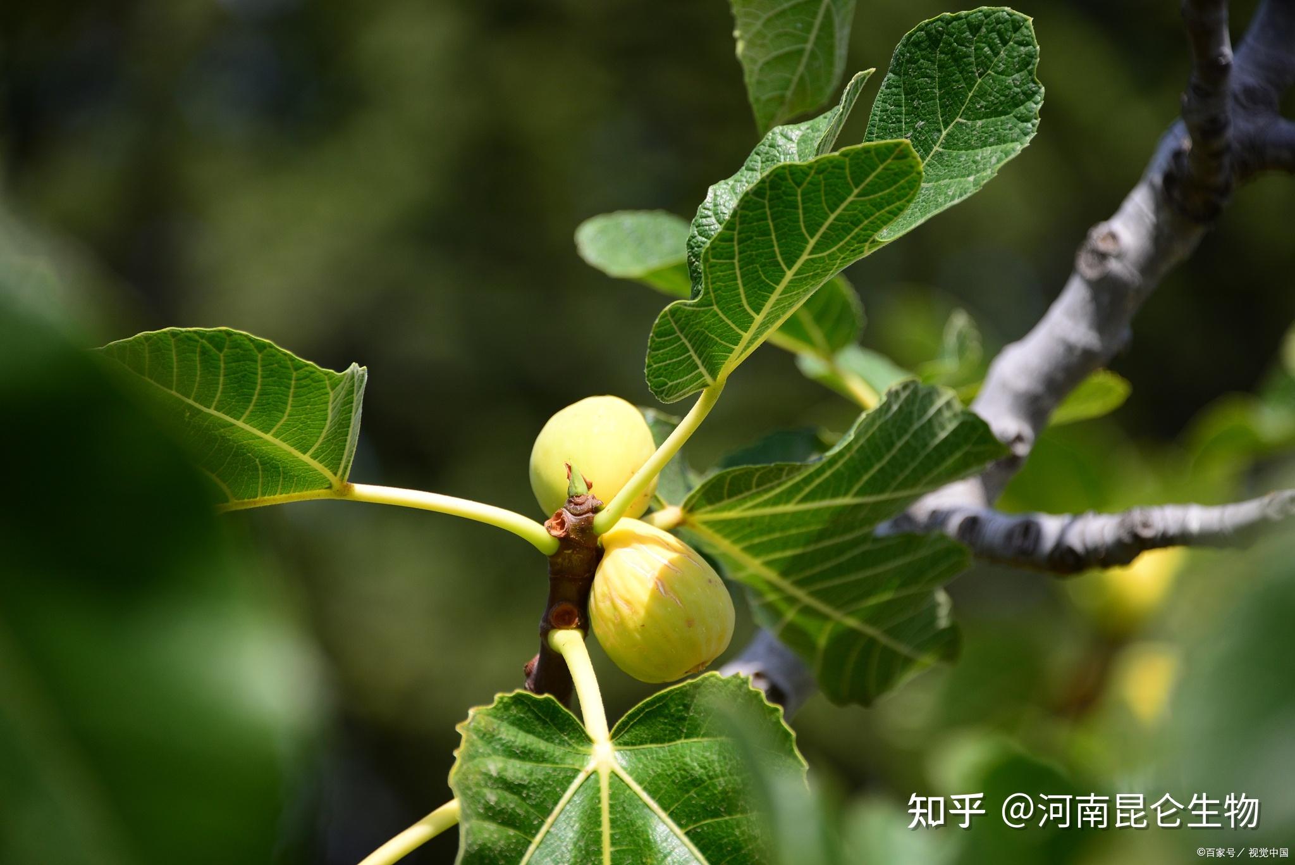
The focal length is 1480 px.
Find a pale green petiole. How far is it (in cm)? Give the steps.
Position in the image: (425, 505)
Edge pixels: (218, 507), (557, 541)
Size in pixels = sqrt((557 - 218)**2 + (541 - 507)**2) = 341 px
Real size ~ 8.9 cm
Depth = focal length * real size / size in pixels = 1480 * 8.9 / 341 = 38.6 cm
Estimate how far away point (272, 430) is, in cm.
37.6
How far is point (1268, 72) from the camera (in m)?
0.478
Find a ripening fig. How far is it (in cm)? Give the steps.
Position in the image: (658, 605)
Edge pixels: (614, 526), (695, 672)
Size in pixels = sqrt((695 - 614)**2 + (672 - 526)**2) = 167 px
Real size ~ 4.3 cm
Depth = focal length * real size / size in pixels = 1480 * 4.3 / 167 = 38.1 cm
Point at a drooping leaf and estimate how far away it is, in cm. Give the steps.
Position in the image: (840, 547)
Edge pixels: (793, 648), (932, 389)
Size in pixels = sqrt((932 - 793)**2 + (648 - 389)**2) = 294 px
Real size ~ 8.8 cm
Depth = focal length * real size / size in pixels = 1480 * 8.8 / 294 = 44.3 cm
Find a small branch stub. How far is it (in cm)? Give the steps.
Position in the image: (568, 586)
Edge pixels: (547, 693), (578, 469)
Size in pixels = sqrt((578 - 547)**2 + (693 - 469)**2) = 226 px
Real size ~ 6.0 cm
Depth = focal length * real size / size in pixels = 1480 * 6.0 / 226 = 39.3 cm
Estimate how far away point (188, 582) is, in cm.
21.2
